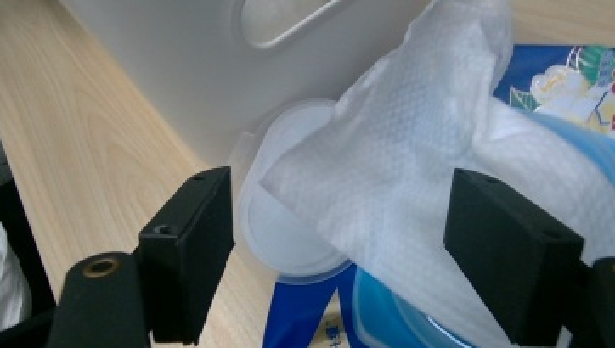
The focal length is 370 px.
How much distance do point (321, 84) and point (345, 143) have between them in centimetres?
5.1

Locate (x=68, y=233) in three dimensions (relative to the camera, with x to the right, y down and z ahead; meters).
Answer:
(-0.149, 0.037, 0.228)

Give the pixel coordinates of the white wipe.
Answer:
(418,131)

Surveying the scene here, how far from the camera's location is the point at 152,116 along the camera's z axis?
270 millimetres

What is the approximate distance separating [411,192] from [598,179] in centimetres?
6.0

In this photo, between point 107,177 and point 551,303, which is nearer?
point 551,303

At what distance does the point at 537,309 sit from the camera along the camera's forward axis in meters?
0.07

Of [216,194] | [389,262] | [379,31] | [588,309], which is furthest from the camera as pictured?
[379,31]

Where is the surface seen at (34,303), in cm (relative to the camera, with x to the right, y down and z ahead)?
(-25.4, 12.0, 34.2)

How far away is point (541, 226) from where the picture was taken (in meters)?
0.07

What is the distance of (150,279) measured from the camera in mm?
68

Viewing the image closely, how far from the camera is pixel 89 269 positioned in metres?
0.07

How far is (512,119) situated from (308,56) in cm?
9.2

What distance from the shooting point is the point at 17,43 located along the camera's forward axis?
1.179 ft

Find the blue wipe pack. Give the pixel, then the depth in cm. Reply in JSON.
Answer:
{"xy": [607, 70], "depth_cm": 13.9}

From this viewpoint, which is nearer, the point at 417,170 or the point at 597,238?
the point at 597,238

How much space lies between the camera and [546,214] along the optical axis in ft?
0.24

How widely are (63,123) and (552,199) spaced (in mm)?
320

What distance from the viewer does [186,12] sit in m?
0.13
